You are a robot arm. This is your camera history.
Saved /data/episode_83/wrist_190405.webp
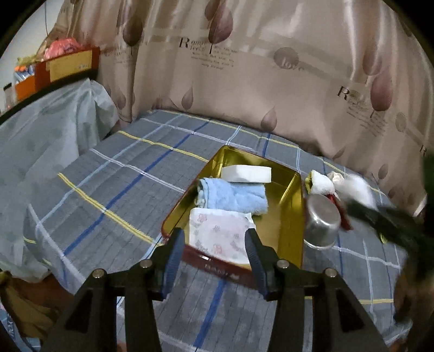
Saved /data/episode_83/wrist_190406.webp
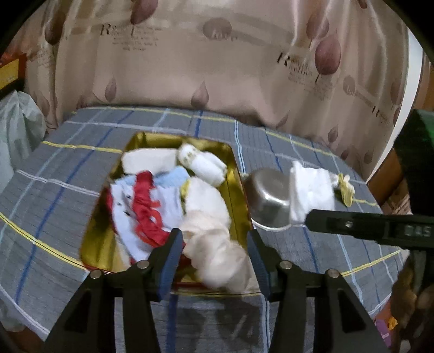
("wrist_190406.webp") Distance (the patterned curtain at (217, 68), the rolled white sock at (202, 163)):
330 mm
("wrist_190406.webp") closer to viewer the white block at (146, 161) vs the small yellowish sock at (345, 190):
the white block
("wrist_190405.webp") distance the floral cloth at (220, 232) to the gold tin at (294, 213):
130 mm
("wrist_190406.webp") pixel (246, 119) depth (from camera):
489 mm
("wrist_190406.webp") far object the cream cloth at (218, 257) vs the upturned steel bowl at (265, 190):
the upturned steel bowl
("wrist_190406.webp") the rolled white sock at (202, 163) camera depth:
248 mm
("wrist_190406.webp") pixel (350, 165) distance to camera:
639 mm
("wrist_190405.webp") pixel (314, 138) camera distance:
462 mm
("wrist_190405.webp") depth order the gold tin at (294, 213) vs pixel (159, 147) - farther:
pixel (159, 147)
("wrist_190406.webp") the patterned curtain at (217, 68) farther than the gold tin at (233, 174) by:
130 mm
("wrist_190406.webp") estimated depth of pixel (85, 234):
120 mm
